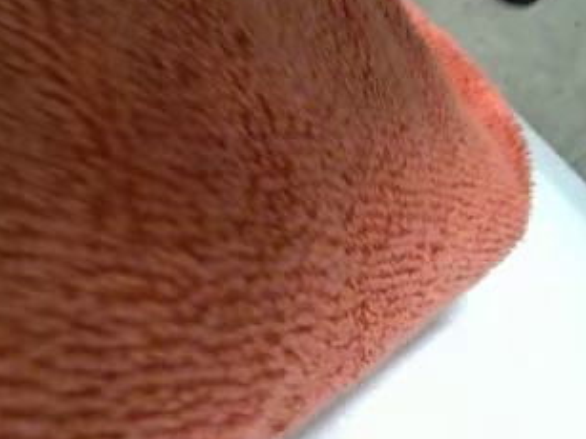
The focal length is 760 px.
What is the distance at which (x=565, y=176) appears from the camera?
0.589 meters

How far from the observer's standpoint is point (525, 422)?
20.7 centimetres

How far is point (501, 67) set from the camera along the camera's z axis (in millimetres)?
688

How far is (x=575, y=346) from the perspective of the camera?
28.0cm

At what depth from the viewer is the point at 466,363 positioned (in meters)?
0.208

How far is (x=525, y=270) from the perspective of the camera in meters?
0.308

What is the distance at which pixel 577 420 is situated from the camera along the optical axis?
9.17 inches

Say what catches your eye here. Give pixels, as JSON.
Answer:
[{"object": "cloth", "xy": [130, 218]}]

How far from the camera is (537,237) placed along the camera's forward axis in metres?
0.356
